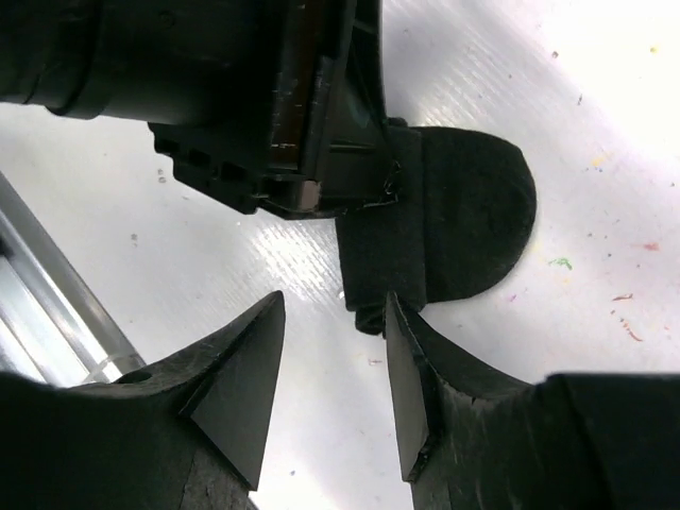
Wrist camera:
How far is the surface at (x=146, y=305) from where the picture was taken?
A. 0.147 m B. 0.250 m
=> B
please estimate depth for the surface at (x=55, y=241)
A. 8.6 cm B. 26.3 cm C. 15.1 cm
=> B
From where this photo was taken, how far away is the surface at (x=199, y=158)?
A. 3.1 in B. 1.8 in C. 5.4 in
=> C
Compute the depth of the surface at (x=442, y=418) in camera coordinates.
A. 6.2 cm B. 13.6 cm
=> A
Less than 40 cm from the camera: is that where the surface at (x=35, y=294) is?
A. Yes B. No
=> A
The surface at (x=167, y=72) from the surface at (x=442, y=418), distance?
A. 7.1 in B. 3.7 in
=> B
